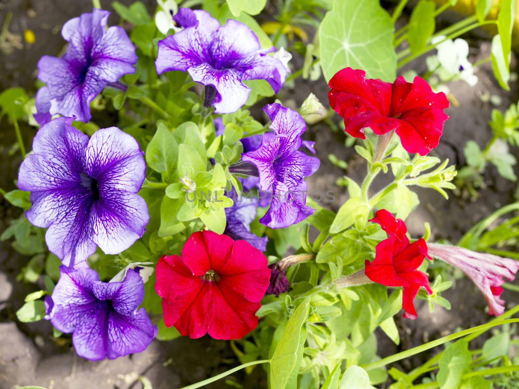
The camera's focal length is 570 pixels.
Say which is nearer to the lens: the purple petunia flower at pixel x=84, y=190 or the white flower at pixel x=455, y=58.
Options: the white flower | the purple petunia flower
the purple petunia flower
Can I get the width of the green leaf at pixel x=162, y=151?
1.6 centimetres
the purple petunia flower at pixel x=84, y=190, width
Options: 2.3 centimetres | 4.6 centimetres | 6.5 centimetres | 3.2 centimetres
6.5 centimetres
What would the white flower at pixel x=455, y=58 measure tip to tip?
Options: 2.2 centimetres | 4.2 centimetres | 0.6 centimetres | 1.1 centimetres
4.2 centimetres
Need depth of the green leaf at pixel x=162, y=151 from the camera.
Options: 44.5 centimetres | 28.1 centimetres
28.1 centimetres
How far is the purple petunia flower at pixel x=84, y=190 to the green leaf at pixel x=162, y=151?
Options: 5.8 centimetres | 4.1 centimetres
4.1 centimetres
